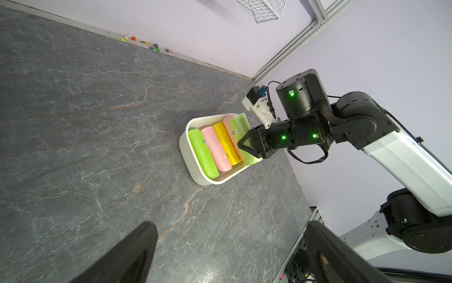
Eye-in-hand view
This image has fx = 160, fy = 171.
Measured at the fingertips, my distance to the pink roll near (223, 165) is thirty-two centimetres.
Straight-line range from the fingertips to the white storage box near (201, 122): thirty-four centimetres.
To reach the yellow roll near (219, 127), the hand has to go left.
